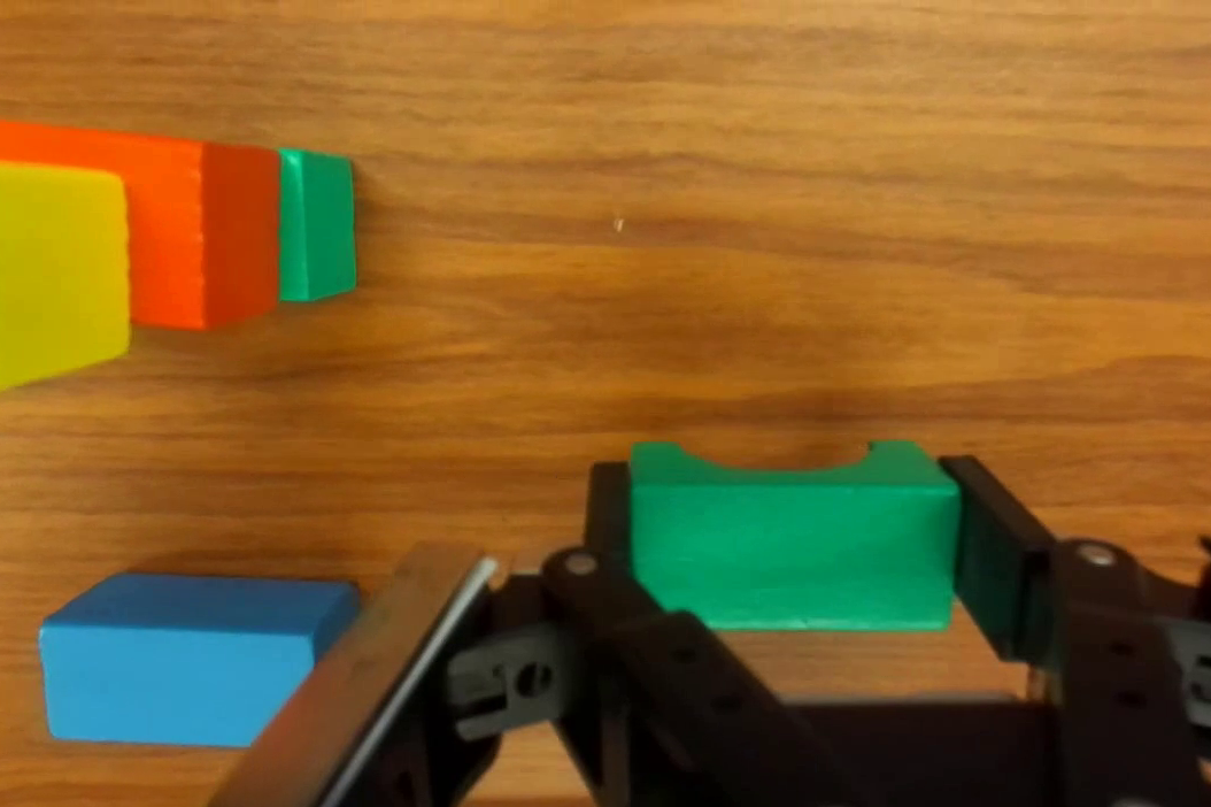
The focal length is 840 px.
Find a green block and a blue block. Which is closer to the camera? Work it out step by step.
Green block: pixel (793, 556), depth ≈ 15.6 cm
Blue block: pixel (179, 684), depth ≈ 18.6 cm
Depths: 15.6 < 18.6
Closer to the camera: green block
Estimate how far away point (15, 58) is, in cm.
19.3
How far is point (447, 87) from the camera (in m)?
0.19
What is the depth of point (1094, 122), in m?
0.20
